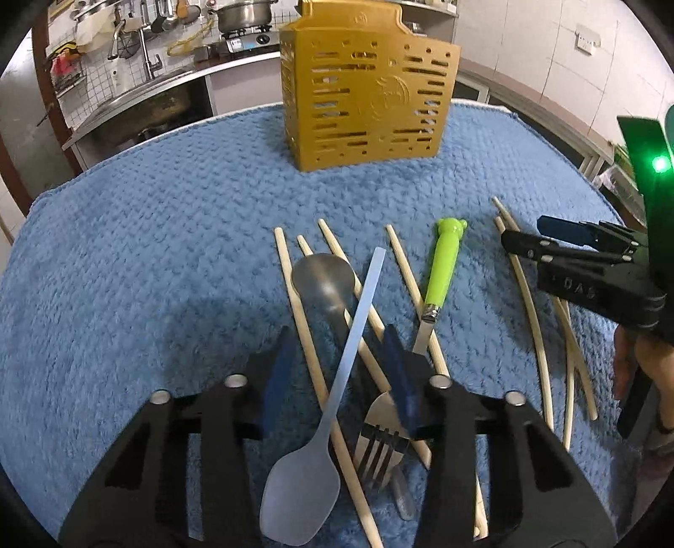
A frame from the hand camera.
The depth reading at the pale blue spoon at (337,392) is 11.5 centimeters.
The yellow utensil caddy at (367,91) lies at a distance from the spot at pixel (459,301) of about 17.4 centimeters.
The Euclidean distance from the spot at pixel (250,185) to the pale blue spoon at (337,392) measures 18.1 centimeters.
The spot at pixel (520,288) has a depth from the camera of 15.9 centimeters.
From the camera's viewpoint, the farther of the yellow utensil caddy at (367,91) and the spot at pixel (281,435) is the yellow utensil caddy at (367,91).
